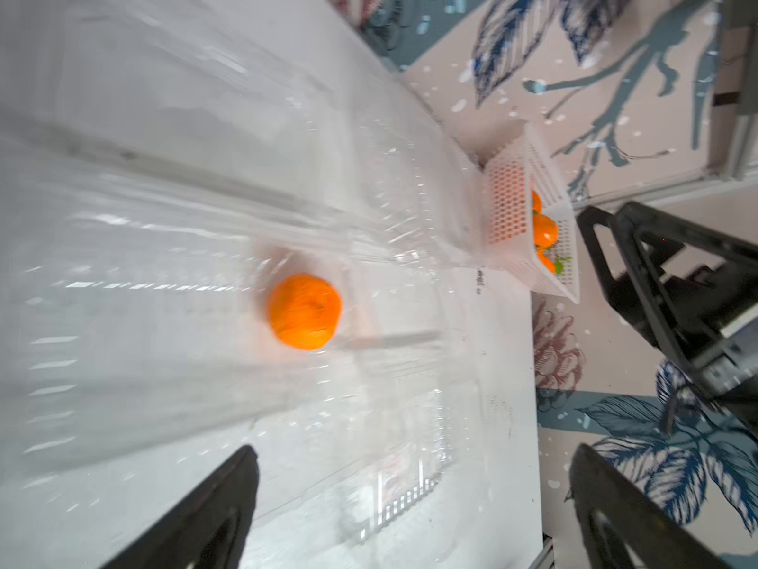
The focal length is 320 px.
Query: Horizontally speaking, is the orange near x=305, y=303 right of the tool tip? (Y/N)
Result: N
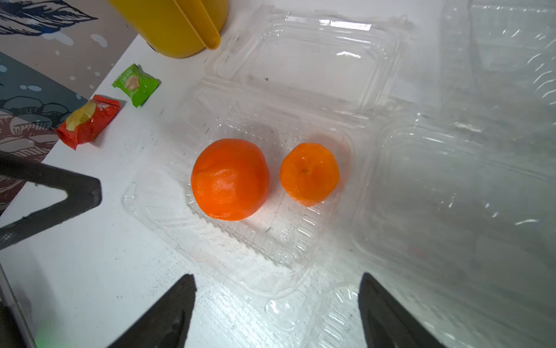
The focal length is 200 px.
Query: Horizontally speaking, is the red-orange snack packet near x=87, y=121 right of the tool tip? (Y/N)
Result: N
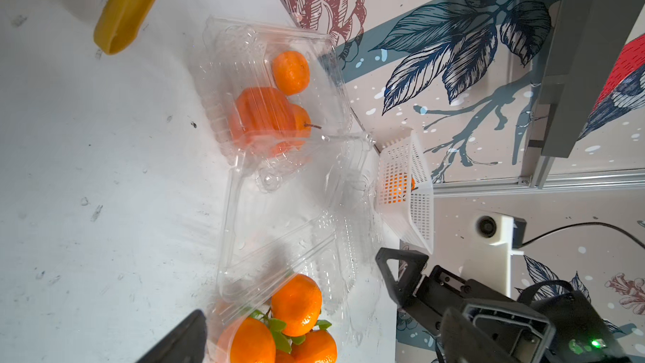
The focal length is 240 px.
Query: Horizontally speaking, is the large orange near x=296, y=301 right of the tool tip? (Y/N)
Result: N
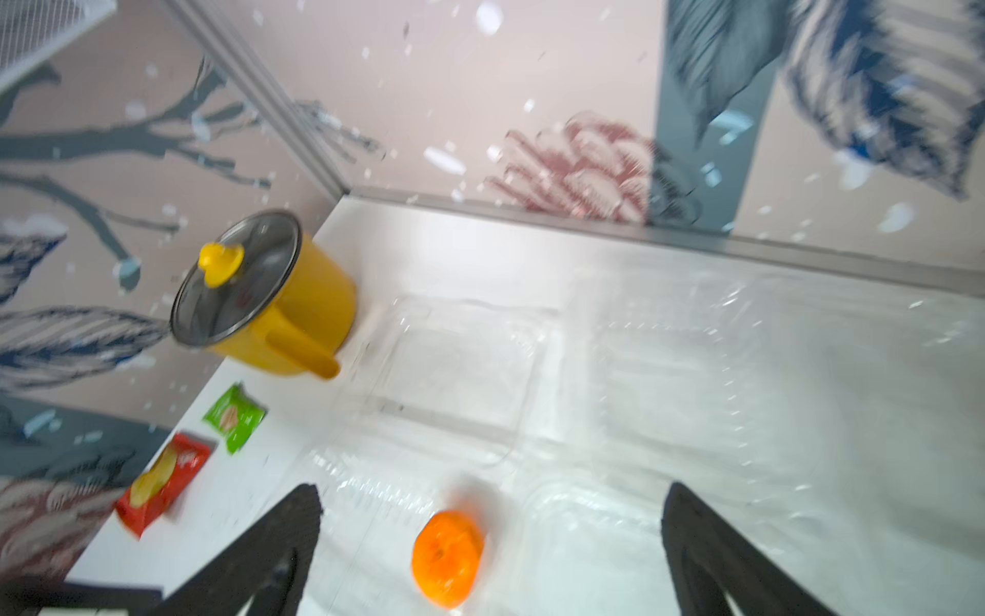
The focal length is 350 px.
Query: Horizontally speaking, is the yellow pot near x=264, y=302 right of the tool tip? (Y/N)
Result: N
